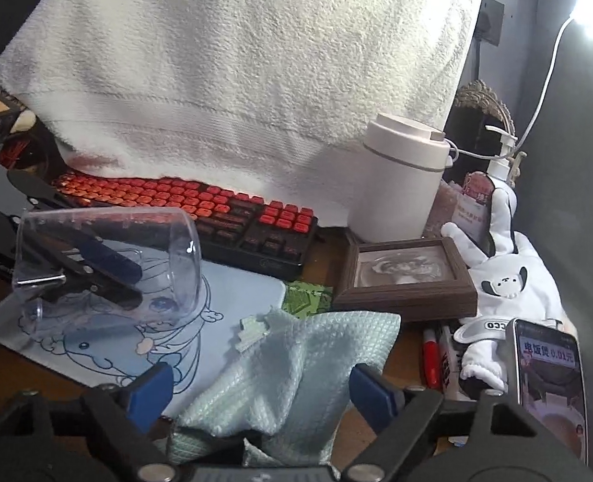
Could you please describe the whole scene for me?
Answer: A clear plastic cup lies on its side on a pale blue mat with a cartoon design, in front of a keyboard with red-lit keys. A crumpled light-coloured cloth sits between the dark gripper jaws, with a framed item, a white lidded tumbler, a red marker and a phone to the right. A white towel hangs across the back.
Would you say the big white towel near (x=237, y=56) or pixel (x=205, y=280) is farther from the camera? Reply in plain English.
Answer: Of the big white towel near (x=237, y=56) and pixel (x=205, y=280), the one with the larger depth is the big white towel near (x=237, y=56).
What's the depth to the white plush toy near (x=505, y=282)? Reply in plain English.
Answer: The camera sees the white plush toy near (x=505, y=282) at a depth of 26.6 centimeters.
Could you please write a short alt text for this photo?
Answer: A robot gripper reaches toward a crumpled pale cloth amid assorted everyday items.
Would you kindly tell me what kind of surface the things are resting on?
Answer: A cluttered brown desktop.
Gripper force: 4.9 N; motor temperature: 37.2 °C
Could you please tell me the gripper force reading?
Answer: The gripper force reading is 4.9 N.
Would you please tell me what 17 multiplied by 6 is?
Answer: 17 multiplied by 6 is 102.
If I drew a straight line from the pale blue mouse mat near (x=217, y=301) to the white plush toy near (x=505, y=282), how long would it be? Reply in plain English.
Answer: The pale blue mouse mat near (x=217, y=301) and the white plush toy near (x=505, y=282) are 24.0 centimeters apart.
